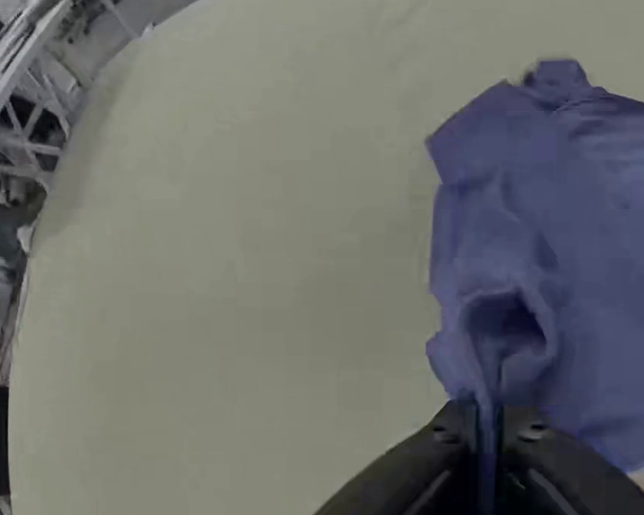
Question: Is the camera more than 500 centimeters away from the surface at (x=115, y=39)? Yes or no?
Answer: no

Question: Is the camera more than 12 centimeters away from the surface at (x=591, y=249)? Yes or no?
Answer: yes

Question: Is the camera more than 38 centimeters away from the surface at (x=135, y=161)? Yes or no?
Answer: yes

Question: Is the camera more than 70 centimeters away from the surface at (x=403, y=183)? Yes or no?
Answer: no

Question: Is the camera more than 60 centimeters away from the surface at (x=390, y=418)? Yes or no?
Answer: no

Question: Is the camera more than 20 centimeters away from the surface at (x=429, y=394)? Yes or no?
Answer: yes

